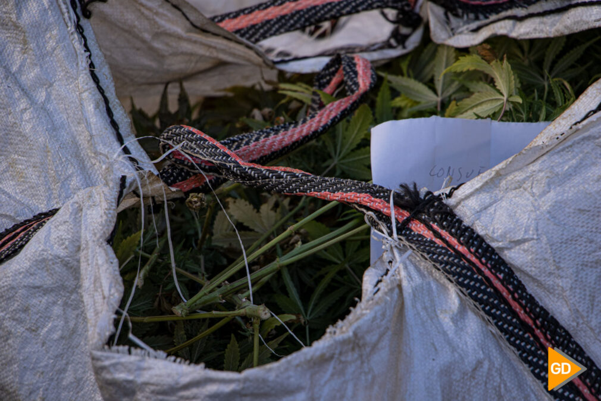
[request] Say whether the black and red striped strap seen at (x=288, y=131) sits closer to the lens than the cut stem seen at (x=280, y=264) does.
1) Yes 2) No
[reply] 2
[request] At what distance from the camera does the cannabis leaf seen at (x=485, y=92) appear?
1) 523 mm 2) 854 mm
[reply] 2
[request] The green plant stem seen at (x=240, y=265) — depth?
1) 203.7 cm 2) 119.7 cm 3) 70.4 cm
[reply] 3
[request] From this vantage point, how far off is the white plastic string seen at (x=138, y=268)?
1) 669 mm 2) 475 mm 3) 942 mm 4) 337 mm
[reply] 1
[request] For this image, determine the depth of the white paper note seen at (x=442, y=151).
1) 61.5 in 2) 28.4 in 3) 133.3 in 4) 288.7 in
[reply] 2
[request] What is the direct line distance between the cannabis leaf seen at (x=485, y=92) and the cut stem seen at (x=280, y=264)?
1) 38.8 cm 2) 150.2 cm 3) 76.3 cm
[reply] 1
